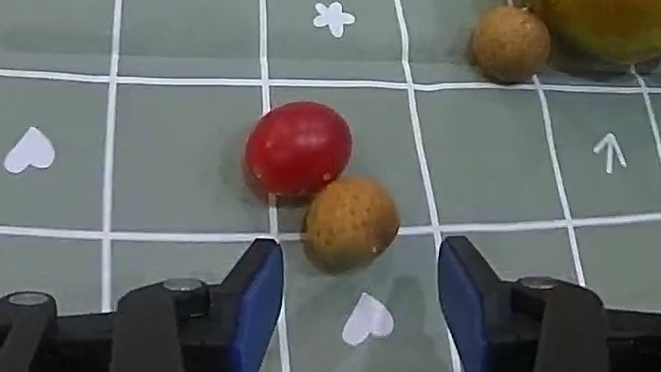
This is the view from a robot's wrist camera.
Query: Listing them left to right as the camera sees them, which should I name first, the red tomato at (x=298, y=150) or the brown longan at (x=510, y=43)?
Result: the red tomato
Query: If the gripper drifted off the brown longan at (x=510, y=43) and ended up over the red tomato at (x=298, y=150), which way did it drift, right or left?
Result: left
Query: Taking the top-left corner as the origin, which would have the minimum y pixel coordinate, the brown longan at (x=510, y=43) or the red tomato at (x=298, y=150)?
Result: the brown longan
